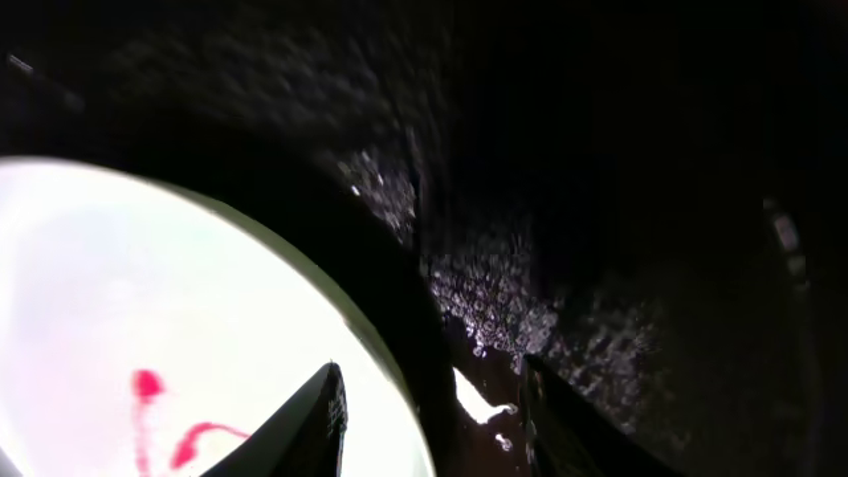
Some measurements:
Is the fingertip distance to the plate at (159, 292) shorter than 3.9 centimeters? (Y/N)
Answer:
N
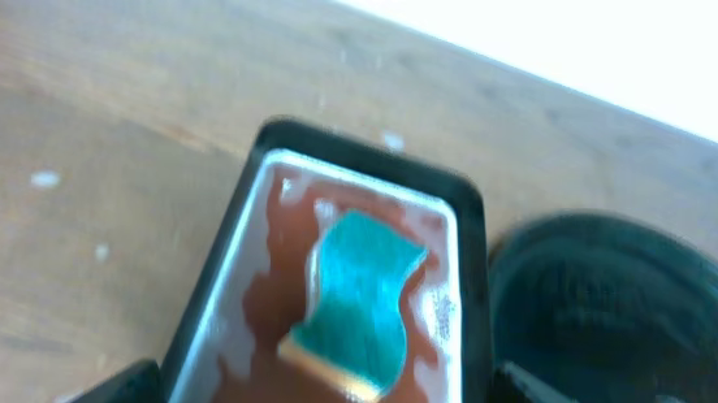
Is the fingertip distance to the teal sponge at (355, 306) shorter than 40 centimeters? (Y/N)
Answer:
Y
